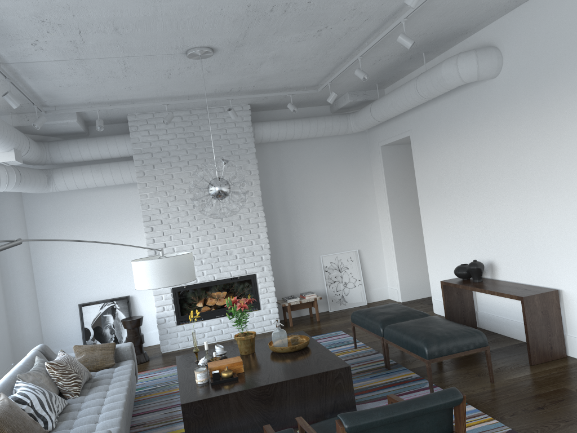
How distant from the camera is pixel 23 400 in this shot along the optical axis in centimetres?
348

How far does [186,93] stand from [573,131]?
4.11m

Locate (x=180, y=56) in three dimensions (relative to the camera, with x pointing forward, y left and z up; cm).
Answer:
(466, 101, 149)

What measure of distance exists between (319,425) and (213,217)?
212 cm

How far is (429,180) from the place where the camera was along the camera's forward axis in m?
6.49

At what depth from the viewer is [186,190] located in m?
6.79

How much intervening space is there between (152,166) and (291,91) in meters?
2.11

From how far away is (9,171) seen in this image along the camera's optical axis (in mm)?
5664

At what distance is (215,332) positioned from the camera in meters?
6.85

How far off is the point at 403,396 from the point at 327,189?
14.0ft

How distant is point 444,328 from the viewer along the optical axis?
4.31m

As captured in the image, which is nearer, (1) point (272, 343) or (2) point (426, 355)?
(2) point (426, 355)

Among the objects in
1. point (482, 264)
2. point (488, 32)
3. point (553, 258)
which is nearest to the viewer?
point (553, 258)

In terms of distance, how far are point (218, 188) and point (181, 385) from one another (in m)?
1.70

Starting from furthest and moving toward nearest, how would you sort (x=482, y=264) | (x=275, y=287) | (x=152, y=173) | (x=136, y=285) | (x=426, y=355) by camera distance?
1. (x=275, y=287)
2. (x=152, y=173)
3. (x=482, y=264)
4. (x=426, y=355)
5. (x=136, y=285)

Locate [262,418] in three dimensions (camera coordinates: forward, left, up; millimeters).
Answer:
(3709, 194, -1495)

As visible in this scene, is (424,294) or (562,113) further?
(424,294)

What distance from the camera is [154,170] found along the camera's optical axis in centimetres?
670

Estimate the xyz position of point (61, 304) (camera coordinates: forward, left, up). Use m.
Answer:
(6.93, 3.15, -1.21)

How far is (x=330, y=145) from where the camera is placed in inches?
313

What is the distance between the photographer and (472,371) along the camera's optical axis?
14.8 ft

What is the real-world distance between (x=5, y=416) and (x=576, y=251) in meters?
4.51

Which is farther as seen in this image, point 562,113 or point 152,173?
point 152,173
